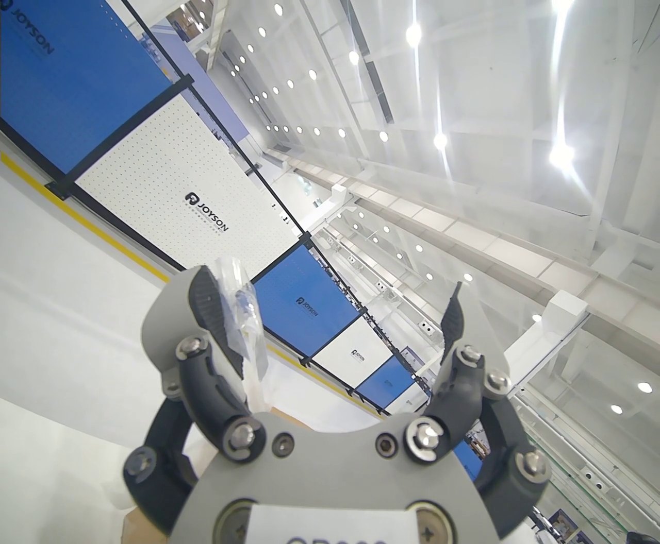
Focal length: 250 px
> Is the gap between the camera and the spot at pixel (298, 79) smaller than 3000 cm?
Yep.
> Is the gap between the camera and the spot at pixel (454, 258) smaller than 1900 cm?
Yep.
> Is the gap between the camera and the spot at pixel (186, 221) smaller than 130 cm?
Nope.
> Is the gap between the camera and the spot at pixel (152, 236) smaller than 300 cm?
Yep.
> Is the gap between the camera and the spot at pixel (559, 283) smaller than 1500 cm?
Yep.
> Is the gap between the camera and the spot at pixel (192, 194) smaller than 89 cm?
Nope.
